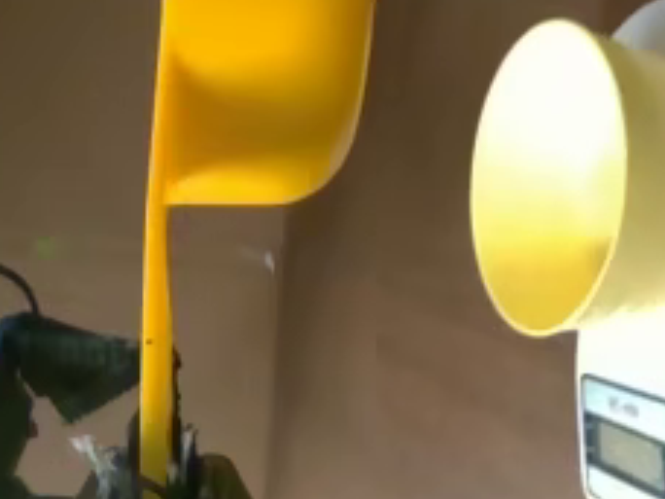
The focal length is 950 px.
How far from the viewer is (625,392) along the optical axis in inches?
17.04

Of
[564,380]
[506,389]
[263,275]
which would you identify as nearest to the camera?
[564,380]

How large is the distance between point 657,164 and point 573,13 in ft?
0.763

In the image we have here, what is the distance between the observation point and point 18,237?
107.0 cm

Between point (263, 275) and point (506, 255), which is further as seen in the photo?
point (263, 275)

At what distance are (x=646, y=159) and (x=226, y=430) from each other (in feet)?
3.006

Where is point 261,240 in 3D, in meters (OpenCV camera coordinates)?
(-0.092, -0.012, 1.184)

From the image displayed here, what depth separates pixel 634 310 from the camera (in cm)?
35.9

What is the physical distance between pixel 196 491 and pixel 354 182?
0.833 m

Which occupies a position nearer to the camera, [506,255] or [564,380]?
[506,255]

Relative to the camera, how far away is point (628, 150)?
322 millimetres

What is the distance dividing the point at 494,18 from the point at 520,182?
0.232m

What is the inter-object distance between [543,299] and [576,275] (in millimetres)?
21

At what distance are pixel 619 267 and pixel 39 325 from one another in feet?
0.932

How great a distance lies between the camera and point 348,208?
91.6cm

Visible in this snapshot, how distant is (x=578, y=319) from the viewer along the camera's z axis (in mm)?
350

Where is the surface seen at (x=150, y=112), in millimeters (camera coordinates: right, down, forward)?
(-219, -164, 1112)

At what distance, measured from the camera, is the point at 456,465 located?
0.649m

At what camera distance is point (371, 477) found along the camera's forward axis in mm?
807

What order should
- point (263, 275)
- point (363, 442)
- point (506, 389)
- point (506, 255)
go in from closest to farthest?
point (506, 255) < point (506, 389) < point (363, 442) < point (263, 275)

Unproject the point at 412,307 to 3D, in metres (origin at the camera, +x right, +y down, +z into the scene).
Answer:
(0.057, 0.042, 0.740)

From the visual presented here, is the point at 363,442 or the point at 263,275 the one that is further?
the point at 263,275

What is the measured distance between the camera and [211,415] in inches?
46.06
